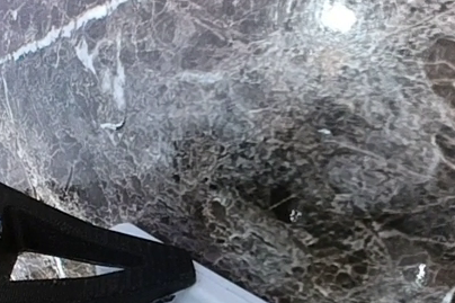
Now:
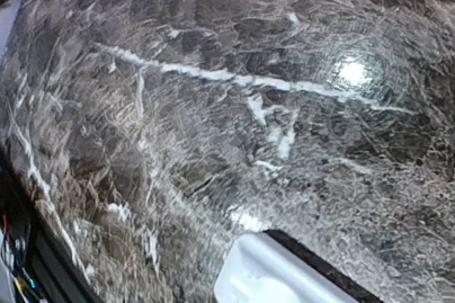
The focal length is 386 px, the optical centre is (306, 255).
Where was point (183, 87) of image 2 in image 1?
[29, 70]
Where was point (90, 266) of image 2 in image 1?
hidden
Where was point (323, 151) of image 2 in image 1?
[157, 74]
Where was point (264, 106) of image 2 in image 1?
[89, 50]
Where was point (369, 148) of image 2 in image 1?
[210, 38]
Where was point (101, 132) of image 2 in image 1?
out of view
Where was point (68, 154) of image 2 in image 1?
out of view
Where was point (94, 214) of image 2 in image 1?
hidden
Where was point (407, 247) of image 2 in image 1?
[313, 186]
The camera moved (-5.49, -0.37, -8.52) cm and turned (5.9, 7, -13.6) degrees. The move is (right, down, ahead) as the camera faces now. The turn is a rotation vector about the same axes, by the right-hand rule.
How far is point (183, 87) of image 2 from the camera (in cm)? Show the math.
Same point in image 1: (29, 70)
Lens distortion: too large to triangulate
Estimated depth ≈ 22.7 cm
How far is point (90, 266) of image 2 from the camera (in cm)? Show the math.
Same point in image 1: hidden, so can't triangulate
Estimated depth ≈ 29.8 cm
